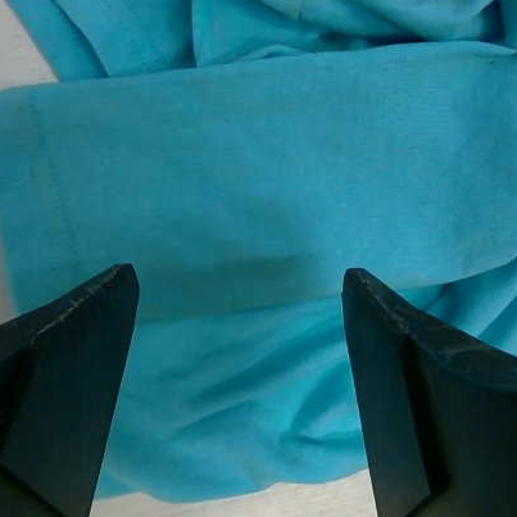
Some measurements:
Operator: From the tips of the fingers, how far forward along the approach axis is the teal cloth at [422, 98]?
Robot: 52mm
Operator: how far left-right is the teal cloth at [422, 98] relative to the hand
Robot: 59mm to the right
